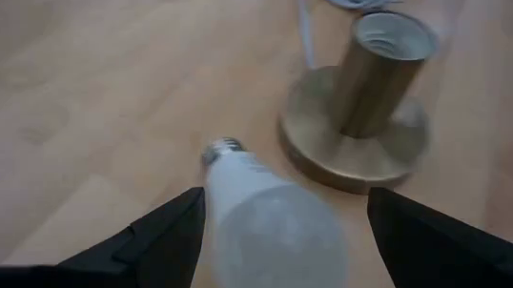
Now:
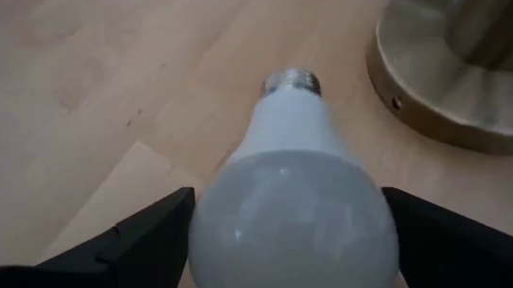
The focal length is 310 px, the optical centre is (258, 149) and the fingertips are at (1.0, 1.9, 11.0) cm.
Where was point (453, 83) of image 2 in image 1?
[333, 147]
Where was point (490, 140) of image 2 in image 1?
[357, 184]
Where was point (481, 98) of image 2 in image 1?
[350, 157]
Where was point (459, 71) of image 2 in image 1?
[336, 138]
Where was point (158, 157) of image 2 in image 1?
[109, 188]
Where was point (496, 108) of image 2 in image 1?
[359, 163]
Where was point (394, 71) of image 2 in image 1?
[294, 138]
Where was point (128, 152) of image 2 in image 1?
[85, 182]
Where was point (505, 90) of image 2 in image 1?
[365, 151]
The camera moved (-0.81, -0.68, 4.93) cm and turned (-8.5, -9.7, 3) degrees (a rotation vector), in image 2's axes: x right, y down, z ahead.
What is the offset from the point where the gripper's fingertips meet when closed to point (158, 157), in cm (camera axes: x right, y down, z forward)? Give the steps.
In image 1: (109, 188)
Lens distortion: small, but the shift is too small to rely on once the turn is undone
Depth by eye ≈ 14.0 cm
Right of the camera = (x − centre x) × depth ÷ focal length = (158 − 258) × 14.0 ÷ 310 = -4.5 cm
Down from the camera = (y − centre y) × depth ÷ focal length = (157 − 149) × 14.0 ÷ 310 = 0.4 cm
Offset = (right, down, depth) − fingertips = (-4.5, 0.4, 14.0) − (1.0, 1.9, 11.0) = (-5.5, -1.5, 3.0) cm
Would closing now pinch that exact spot? no
